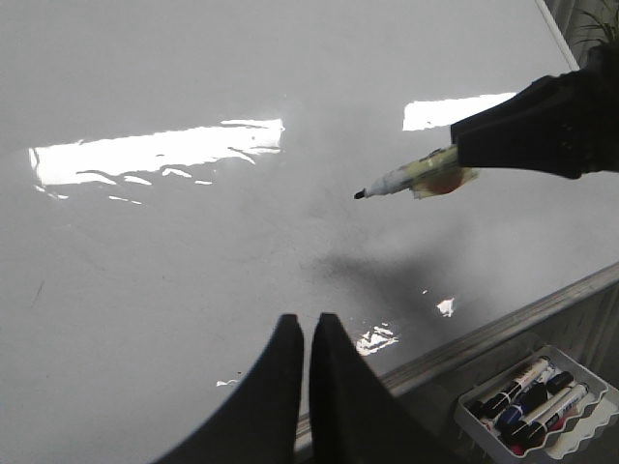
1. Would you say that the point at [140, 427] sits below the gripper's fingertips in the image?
Yes.
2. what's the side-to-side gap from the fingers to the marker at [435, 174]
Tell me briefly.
Roughly 8.6cm right for the marker at [435, 174].
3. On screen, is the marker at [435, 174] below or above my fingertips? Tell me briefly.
In the photo, the marker at [435, 174] is above the fingertips.
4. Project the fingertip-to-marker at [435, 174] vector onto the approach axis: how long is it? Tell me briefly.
I'd say 20.4cm.
